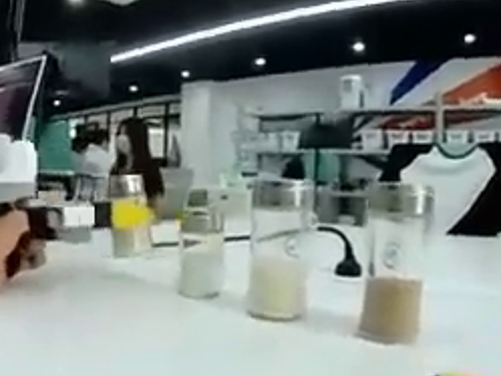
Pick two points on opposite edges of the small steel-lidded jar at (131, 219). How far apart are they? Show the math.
Real size ≈ 8.8 cm
Edges: (129, 175), (133, 255)
Size in pixels = √((133 - 129)² + (255 - 175)²) = 80 px
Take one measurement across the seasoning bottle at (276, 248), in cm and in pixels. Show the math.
Real size ≈ 4.6 cm
Edges: (252, 247), (306, 250)
Size in pixels = √((306 - 252)² + (250 - 247)²) = 54 px
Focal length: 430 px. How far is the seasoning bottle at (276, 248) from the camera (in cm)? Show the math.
Depth = focal length × real size / size in pixels = 430 × 4.6 / 54 = 36.6 cm
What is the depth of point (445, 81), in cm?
463.8
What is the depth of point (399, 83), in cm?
506.0
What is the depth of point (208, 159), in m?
6.082
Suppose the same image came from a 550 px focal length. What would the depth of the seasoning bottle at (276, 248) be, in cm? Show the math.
Depth = focal length × real size / size in pixels = 550 × 4.6 / 54 = 46.9 cm
